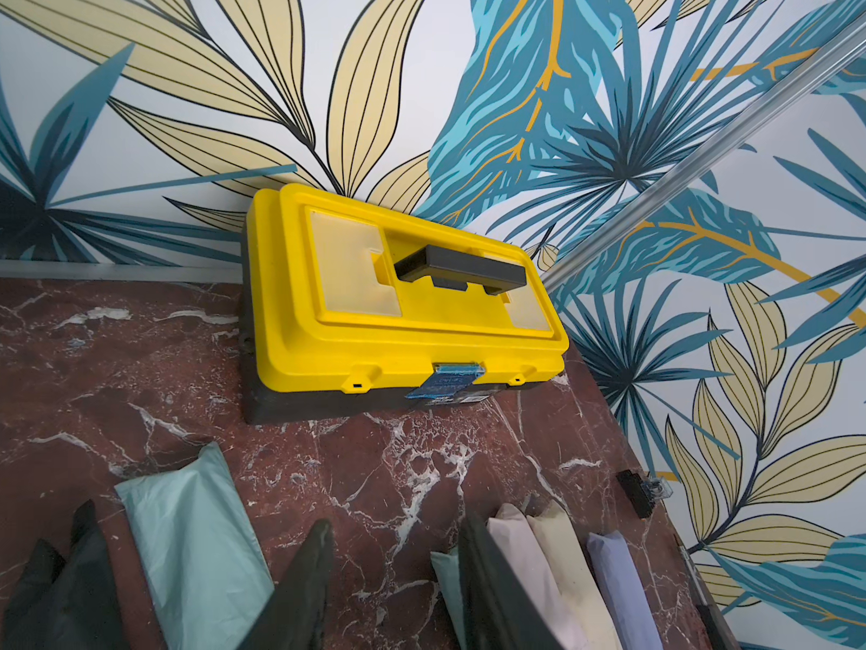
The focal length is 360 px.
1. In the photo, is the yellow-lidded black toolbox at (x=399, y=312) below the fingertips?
No.
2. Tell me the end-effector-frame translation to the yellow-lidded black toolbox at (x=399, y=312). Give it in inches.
Right by 0.1 inches, down by 1.7 inches, forward by 8.4 inches.
